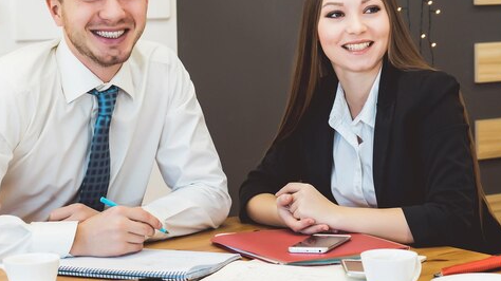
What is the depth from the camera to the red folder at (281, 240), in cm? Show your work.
Edges: (213, 237), (408, 248)
Actual size parallel to the image plane ≈ 33.5 cm
Size in the image = √((408 − 213)² + (248 − 237)²) = 195 px
Focal length ≈ 1390 px
Distance from the camera = focal length × actual size / size in the image = 1390 × 33.5 / 195 = 238.8 cm
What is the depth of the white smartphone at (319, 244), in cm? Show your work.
Edges: (288, 250), (351, 236)
Actual size parallel to the image plane ≈ 11.0 cm
Size in the image = √((351 − 288)² + (250 − 236)²) = 65 px
Distance from the camera = focal length × actual size / size in the image = 1390 × 11.0 / 65 = 235.2 cm
